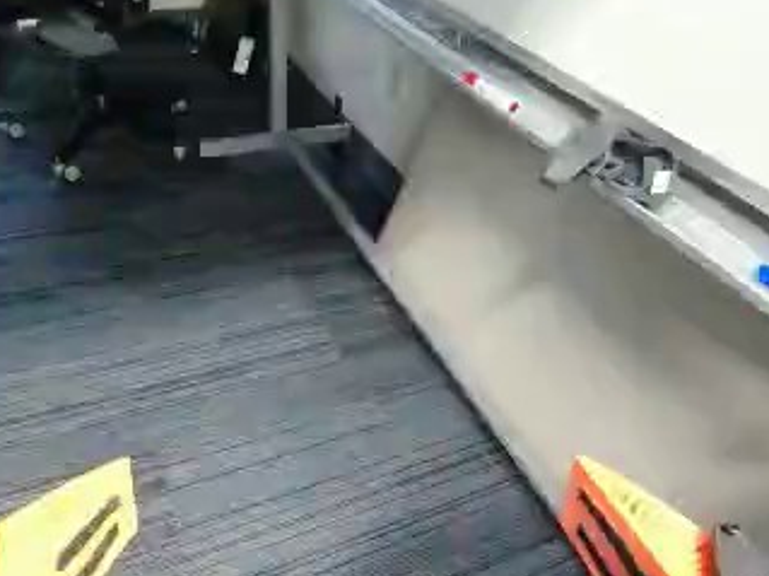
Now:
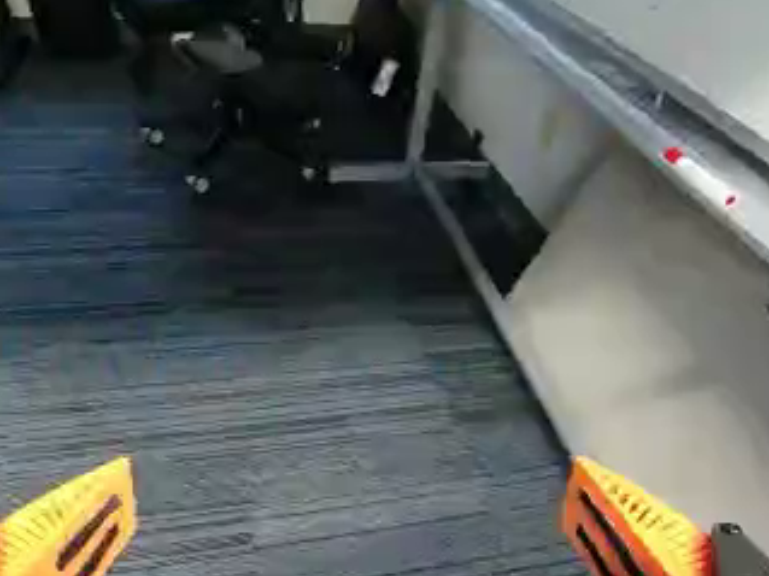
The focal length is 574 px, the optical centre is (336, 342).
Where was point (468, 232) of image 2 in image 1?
[338, 189]
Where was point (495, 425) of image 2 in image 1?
[379, 351]
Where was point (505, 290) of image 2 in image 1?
[374, 234]
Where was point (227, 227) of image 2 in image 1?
[104, 210]
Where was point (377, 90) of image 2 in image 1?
[237, 68]
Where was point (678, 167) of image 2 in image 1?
[475, 87]
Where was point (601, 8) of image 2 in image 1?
out of view
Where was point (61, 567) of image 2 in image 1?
on the gripper
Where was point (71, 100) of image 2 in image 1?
out of view
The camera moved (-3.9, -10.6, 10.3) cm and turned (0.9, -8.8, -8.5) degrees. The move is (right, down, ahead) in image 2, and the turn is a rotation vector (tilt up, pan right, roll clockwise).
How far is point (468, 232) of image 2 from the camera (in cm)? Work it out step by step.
Same point in image 1: (338, 189)
Lens distortion: small
With the camera's turn undone = (338, 189) rotated by (-0.9, 8.8, 8.5) degrees = (449, 205)
Shift in y = 205 − 232 = -27 px
Pixels from centre = 205 − 342 = -137 px
Depth = (focal length × move down − pixels from centre × move ahead) / shift = (574 × (-10.6) − (-137) × 10.3) / (-27) = (-6084.4 − (-1411.1)) / (-27) = -4673.3 / (-27) = 173.1 cm
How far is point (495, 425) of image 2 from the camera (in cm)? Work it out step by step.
Same point in image 1: (379, 351)
Lens distortion: small
With the camera's turn undone = (379, 351) rotated by (-0.9, 8.8, 8.5) degrees = (467, 373)
Shift in y = 373 − 425 = -52 px
Pixels from centre = 373 − 342 = 31 px
Depth = (focal length × move down − pixels from centre × move ahead) / shift = (574 × (-10.6) − 31 × 10.3) / (-52) = (-6084.4 − 319.3) / (-52) = -6403.7 / (-52) = 123.1 cm
